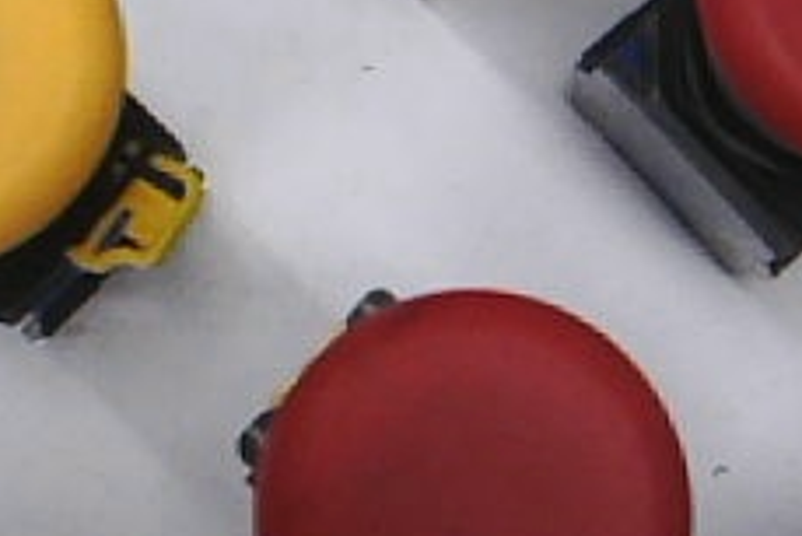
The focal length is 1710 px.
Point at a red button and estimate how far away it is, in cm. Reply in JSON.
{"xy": [474, 478], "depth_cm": 14.9}
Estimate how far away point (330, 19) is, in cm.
23.4
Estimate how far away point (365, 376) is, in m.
0.151
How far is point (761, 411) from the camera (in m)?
0.225
